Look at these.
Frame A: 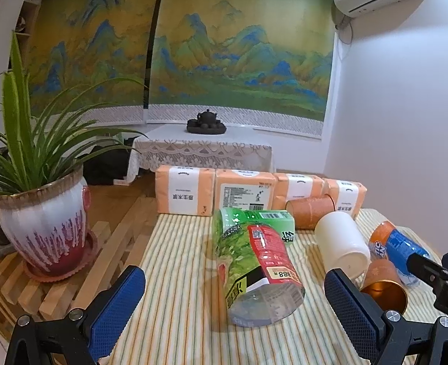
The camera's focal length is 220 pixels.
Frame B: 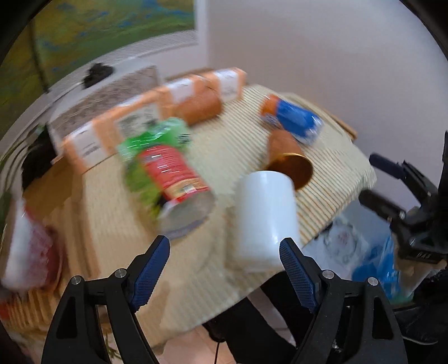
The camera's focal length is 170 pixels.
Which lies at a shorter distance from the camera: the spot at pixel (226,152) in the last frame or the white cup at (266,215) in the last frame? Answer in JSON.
{"estimate": "white cup at (266,215) in the last frame"}
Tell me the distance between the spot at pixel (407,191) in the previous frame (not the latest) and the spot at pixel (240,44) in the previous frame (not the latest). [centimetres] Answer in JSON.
{"estimate_cm": 156.7}
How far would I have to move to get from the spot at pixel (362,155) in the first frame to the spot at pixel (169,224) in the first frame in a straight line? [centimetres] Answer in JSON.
{"estimate_cm": 147.4}
